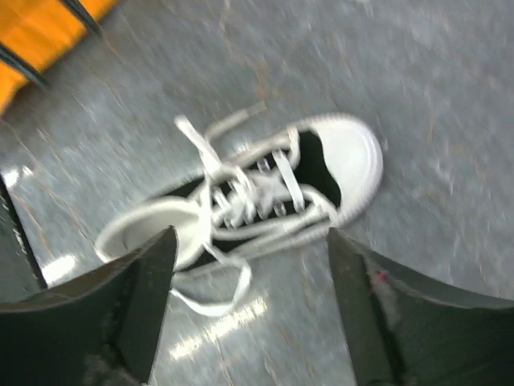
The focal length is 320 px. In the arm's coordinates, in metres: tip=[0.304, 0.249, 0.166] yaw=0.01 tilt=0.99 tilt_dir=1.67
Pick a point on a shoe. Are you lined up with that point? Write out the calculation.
Shoe: at (270, 199)
Where the gripper would land if lowered vertically: (270, 235)
Error right in the picture ≈ 0.000 m
Error up in the picture ≈ 0.029 m
Picture right, in the arm's axes = (cos(yaw), sin(yaw)) = (cos(0.01), sin(0.01)) = (1.000, 0.010)
Picture up, in the arm's axes = (-sin(yaw), cos(yaw)) = (-0.010, 1.000)
Move = error right · picture right + error up · picture up = 0.000 · (1.000, 0.010) + 0.029 · (-0.010, 1.000) = (0.000, 0.029) m
Goal = tip + move = (0.304, 0.249) + (0.000, 0.029) = (0.304, 0.278) m
Length of the move = √(0.000² + 0.029²) = 0.029 m
Lined up (within 0.02 m)? 0.029 ≥ 0.02, so no
